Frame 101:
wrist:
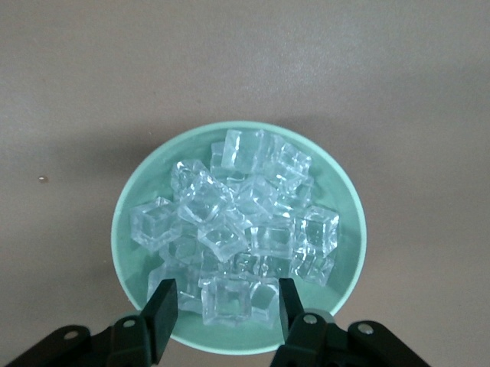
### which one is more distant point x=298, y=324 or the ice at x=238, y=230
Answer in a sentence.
In terms of distance to the camera, between point x=298, y=324 and the ice at x=238, y=230 the larger belongs to the ice at x=238, y=230.

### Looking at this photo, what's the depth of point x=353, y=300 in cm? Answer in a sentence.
From the lens, point x=353, y=300 is about 22.8 centimetres away.

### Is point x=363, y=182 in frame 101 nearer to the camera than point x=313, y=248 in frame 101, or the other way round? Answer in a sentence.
From the camera's viewpoint, the closer of point x=313, y=248 in frame 101 and point x=363, y=182 in frame 101 is point x=313, y=248 in frame 101.

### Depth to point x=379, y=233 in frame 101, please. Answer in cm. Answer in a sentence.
The z-distance from the camera to point x=379, y=233 in frame 101 is 21.5 centimetres.

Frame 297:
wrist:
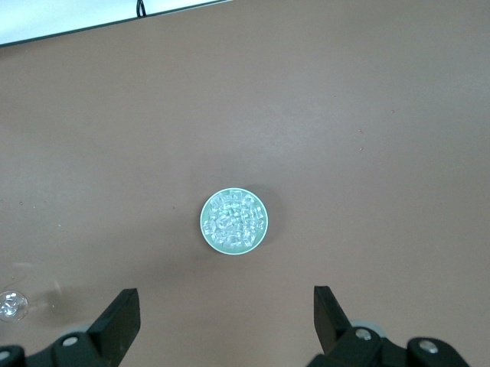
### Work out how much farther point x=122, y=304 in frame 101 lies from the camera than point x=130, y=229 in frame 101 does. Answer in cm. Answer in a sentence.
Depth-wise, point x=122, y=304 in frame 101 exceeds point x=130, y=229 in frame 101 by 6.2 centimetres.

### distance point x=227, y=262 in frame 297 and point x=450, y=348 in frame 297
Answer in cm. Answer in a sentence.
A straight line from point x=227, y=262 in frame 297 to point x=450, y=348 in frame 297 would be 57.3 centimetres long.

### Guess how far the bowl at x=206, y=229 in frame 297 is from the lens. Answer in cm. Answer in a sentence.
In camera coordinates, the bowl at x=206, y=229 in frame 297 has a depth of 60.0 centimetres.

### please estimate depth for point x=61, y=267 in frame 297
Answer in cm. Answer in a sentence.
Point x=61, y=267 in frame 297 appears at a camera distance of 64.4 centimetres.

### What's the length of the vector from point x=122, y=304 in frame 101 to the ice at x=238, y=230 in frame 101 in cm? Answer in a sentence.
distance from point x=122, y=304 in frame 101 to the ice at x=238, y=230 in frame 101 is roughly 12.6 centimetres

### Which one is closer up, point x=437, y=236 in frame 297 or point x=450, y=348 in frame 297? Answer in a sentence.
Point x=437, y=236 in frame 297 and point x=450, y=348 in frame 297 differ in depth, and the closer of them is point x=450, y=348 in frame 297.

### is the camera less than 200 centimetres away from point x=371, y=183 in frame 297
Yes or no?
Yes

